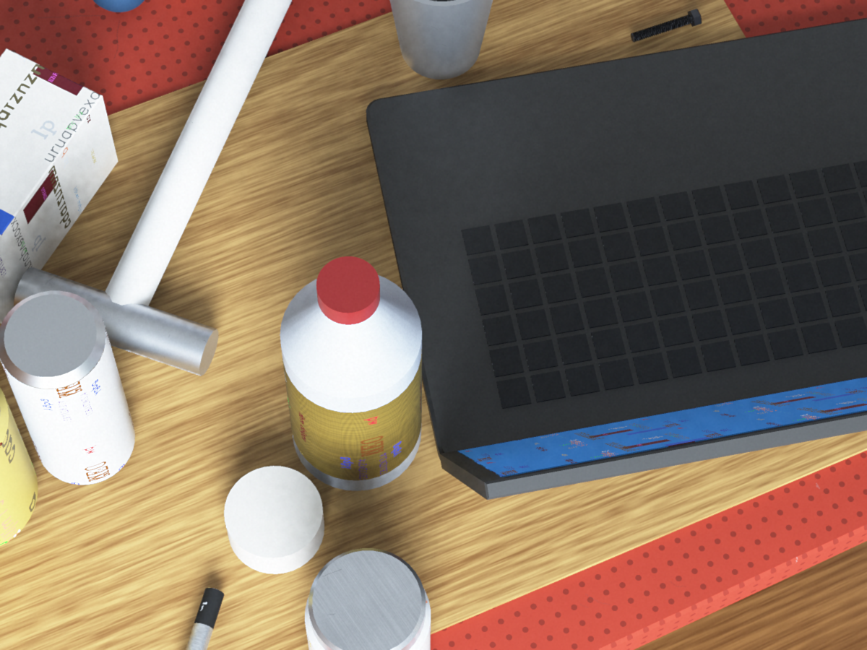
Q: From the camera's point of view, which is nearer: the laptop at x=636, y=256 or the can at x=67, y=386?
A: The can.
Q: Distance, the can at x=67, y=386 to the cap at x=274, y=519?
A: 0.5 feet.
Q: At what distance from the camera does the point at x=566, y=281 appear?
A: 4.1 feet.
